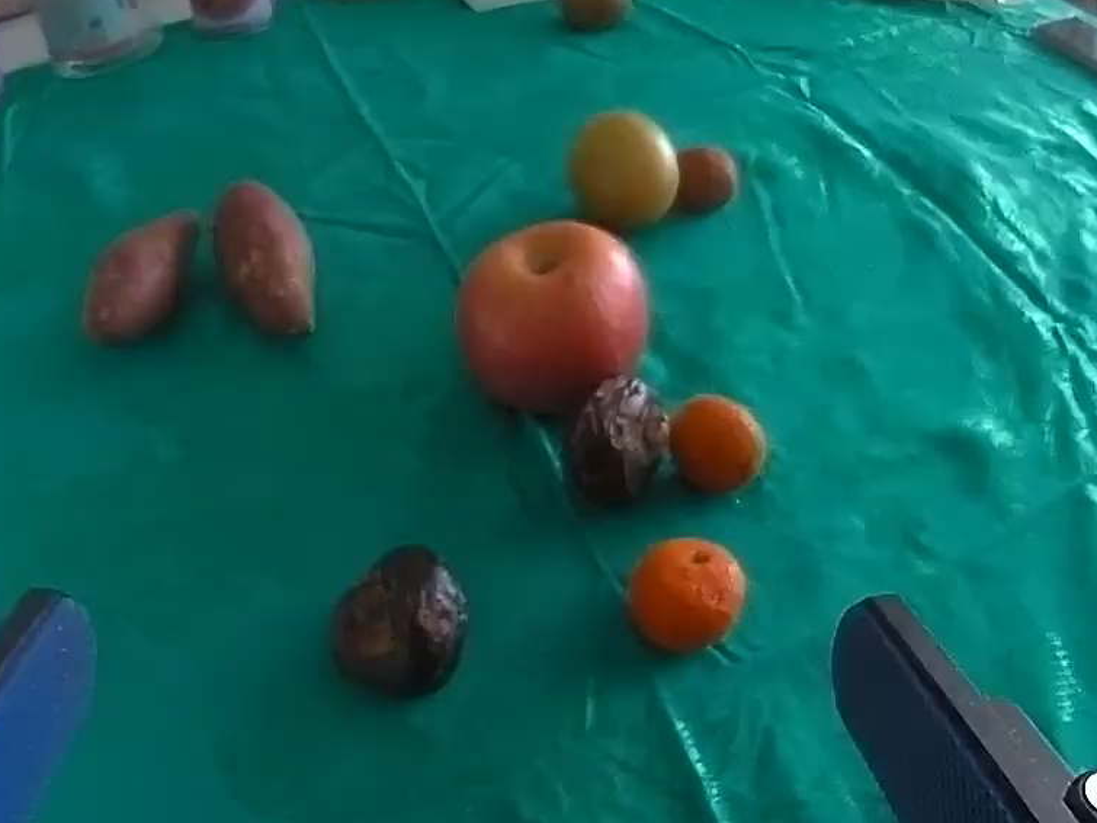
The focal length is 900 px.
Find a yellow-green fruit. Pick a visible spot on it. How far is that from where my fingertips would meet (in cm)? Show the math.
Where the fingertips would meet: at (456, 578), depth ≈ 13.1 cm
Yellow-green fruit: at (626, 165), depth ≈ 37.3 cm
Ahead = object depth - fingertip depth = 37.3 - 13.1 = 24.2 cm
Right of the fingertips ≈ 7.2 cm
Down from the fingertips ≈ -11.1 cm
Straight-line distance = sqrt(ahead^2 + right^2 + down^2) = sqrt(24.2^2 + 7.2^2 + (-11.1)^2) = 27.6 cm
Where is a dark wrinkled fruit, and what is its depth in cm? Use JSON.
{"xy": [400, 630], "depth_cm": 23.2}
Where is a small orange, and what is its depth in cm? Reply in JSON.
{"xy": [683, 598], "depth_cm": 23.4}
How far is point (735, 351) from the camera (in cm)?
33.6
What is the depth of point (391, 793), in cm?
22.1
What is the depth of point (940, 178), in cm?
40.8
